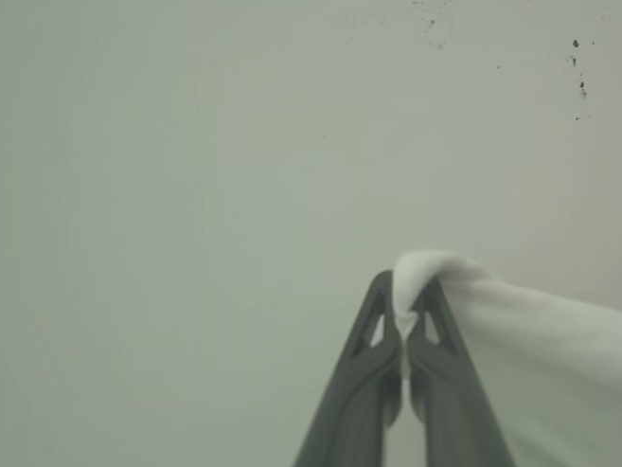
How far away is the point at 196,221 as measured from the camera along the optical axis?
329 mm

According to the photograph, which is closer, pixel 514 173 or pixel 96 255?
pixel 514 173

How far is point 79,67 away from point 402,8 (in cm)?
20.6

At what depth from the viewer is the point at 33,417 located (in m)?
0.378

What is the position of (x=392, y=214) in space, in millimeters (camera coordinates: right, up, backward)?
(52, 13, -299)

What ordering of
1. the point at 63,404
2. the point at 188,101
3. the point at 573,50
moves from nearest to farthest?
the point at 573,50 → the point at 188,101 → the point at 63,404

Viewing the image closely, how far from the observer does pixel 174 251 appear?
1.100 feet

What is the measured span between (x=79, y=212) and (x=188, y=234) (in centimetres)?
7.4

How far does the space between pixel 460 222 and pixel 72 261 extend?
261mm

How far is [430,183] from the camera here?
0.291 meters

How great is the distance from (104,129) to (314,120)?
13.5 cm

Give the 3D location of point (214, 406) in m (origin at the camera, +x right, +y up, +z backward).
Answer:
(-0.067, -0.122, -0.346)

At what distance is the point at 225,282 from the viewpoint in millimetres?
331

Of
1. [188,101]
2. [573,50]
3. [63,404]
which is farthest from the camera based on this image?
[63,404]

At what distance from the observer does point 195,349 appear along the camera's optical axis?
343 mm

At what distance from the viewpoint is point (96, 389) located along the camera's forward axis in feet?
1.193

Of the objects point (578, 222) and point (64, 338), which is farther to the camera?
point (64, 338)

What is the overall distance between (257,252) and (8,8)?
217 millimetres

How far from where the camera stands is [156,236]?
337 millimetres

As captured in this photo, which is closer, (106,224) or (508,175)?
(508,175)

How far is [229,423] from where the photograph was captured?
0.345 meters

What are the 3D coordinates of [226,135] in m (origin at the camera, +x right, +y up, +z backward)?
(-0.051, 0.062, -0.316)

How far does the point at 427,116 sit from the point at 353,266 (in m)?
0.108
